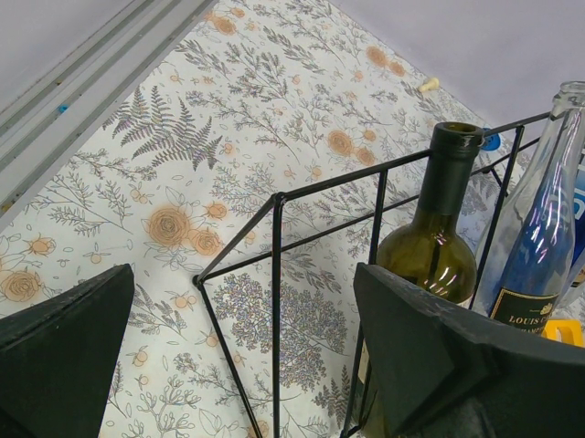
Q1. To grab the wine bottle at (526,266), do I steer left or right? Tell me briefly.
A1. Right, I think.

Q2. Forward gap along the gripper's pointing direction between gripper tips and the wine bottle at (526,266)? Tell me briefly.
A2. 0.126m.

